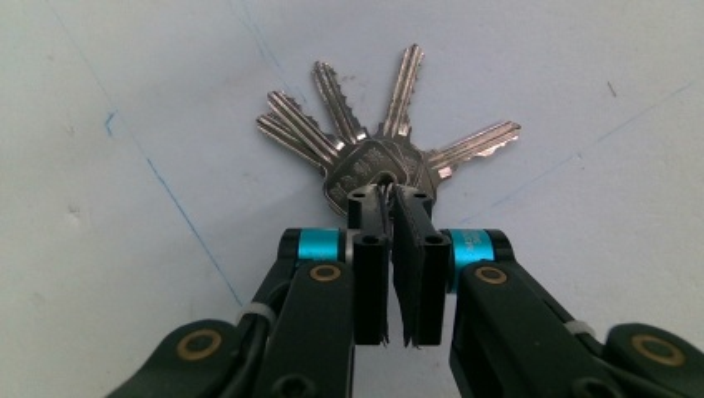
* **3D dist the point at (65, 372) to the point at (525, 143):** 177 millimeters.
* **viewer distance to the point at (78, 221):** 123 millimeters.
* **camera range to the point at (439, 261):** 74 millimeters.
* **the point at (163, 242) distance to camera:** 123 millimeters.
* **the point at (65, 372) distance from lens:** 125 millimeters.
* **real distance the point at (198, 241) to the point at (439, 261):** 86 millimeters.
